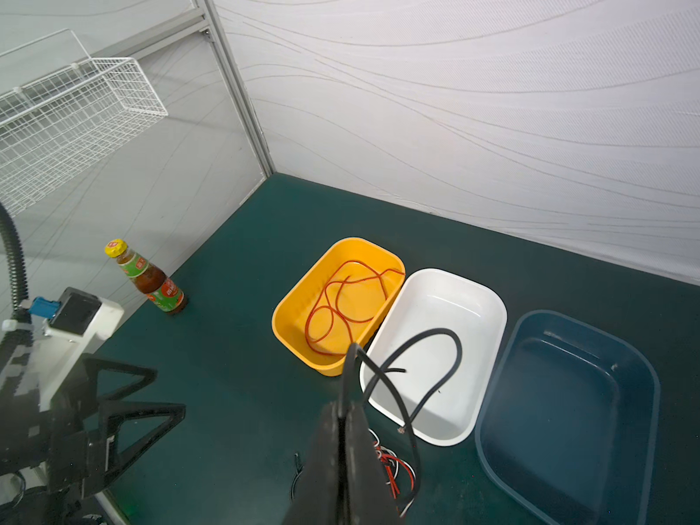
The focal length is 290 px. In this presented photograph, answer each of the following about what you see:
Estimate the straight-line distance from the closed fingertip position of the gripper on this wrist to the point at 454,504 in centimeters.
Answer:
40.6

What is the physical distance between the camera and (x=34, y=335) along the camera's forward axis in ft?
0.800

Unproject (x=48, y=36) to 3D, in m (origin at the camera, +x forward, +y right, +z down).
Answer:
(0.447, -0.482, -0.337)

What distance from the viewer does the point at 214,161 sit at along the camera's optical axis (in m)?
0.764

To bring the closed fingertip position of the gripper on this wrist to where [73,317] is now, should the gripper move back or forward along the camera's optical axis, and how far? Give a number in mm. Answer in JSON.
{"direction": "forward", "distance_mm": 160}

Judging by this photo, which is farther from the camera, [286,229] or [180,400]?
[286,229]

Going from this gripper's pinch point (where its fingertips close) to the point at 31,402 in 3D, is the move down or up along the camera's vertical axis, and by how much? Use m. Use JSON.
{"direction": "down", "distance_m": 0.063}

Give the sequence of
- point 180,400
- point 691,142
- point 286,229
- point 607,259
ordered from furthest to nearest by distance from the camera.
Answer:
1. point 286,229
2. point 607,259
3. point 180,400
4. point 691,142

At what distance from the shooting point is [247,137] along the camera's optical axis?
0.834m

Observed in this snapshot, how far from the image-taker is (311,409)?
1.592 ft

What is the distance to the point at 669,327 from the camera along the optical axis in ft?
1.578

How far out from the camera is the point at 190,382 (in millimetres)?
544

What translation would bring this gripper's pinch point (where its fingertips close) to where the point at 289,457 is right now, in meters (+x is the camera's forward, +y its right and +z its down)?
(0.354, -0.088, 0.226)

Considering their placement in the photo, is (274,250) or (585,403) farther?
(274,250)

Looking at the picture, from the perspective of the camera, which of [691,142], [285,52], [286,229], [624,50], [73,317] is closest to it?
[73,317]

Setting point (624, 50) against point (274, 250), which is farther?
point (274, 250)

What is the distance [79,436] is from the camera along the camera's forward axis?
24.5cm

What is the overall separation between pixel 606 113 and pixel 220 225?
2.802 feet

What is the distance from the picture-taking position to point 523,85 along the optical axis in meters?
0.453

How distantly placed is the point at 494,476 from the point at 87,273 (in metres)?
0.771

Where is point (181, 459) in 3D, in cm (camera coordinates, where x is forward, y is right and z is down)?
(46.8, -26.7, 29.1)

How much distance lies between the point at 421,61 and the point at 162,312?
705mm

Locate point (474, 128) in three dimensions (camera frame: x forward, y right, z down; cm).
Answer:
(53.6, 22.5, -22.9)

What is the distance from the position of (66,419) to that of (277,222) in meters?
0.581

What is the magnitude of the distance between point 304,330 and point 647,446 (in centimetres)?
48.1

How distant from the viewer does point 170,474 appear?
459 millimetres

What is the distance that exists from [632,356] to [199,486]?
0.633 meters
